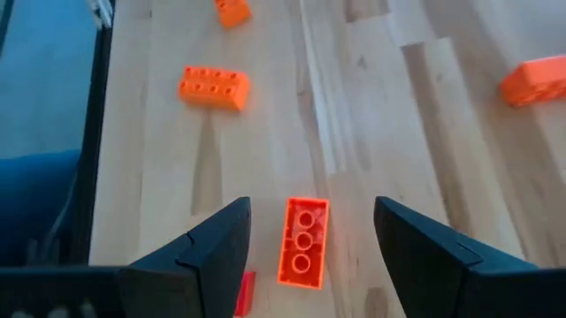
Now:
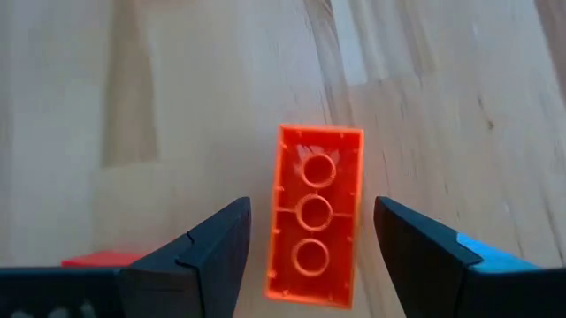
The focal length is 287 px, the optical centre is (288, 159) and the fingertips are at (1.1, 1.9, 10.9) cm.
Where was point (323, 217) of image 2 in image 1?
[307, 243]
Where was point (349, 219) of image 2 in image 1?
[320, 245]
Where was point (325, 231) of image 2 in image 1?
[308, 250]
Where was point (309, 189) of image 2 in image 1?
[301, 229]
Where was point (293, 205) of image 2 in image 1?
[293, 237]
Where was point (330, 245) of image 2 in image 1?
[310, 257]
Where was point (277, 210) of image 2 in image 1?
[285, 239]
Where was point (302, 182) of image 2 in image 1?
[298, 225]
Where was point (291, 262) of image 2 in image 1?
[291, 266]
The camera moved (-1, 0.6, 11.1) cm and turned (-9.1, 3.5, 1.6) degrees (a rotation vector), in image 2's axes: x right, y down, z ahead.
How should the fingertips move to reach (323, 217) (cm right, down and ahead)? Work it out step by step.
Match in image 1: (307, 243)
Lens distortion: small
Corrected for the turn = (307, 243) rotated by (9.1, -3.5, -1.6) degrees = (291, 195)
Disparity in x = 291 − 323 = -32 px
Pixels from centre = 291 − 288 = 3 px
Depth = (focal length × move right − pixels from centre × move ahead) ÷ disparity = (287 × (-1) − 3 × 11.1) ÷ (-32) = (-287 − 33.3) ÷ (-32) = -320.3 ÷ (-32) = 10.0 cm
Right of the camera = (x − centre x) × depth ÷ focal length = (323 − 288) × 10.0 ÷ 287 = 1.2 cm
Down from the camera = (y − centre y) × depth ÷ focal length = (217 − 159) × 10.0 ÷ 287 = 2.0 cm
From the fingertips = (right, down, depth) − fingertips = (1.2, 2.0, 10.0) − (1.1, 1.9, 10.9) = (0.1, 0.1, -0.9) cm
Would the fingertips close on that exact spot? yes
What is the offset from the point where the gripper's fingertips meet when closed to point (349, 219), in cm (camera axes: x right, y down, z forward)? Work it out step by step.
Match in image 1: (320, 245)
Lens distortion: small
Corrected for the turn = (320, 245) rotated by (9.1, -3.5, -1.6) degrees = (303, 196)
Disparity in x = 303 − 349 = -46 px
Pixels from centre = 303 − 288 = 15 px
Depth = (focal length × move right − pixels from centre × move ahead) ÷ disparity = (287 × (-1) − 15 × 11.1) ÷ (-46) = (-287 − 166.5) ÷ (-46) = -453.5 ÷ (-46) = 9.9 cm
Right of the camera = (x − centre x) × depth ÷ focal length = (349 − 288) × 9.9 ÷ 287 = 2.1 cm
Down from the camera = (y − centre y) × depth ÷ focal length = (219 − 159) × 9.9 ÷ 287 = 2.1 cm
From the fingertips = (right, down, depth) − fingertips = (2.1, 2.1, 9.9) − (1.1, 1.9, 10.9) = (1.0, 0.2, -1.0) cm
Would the fingertips close on that exact spot? yes
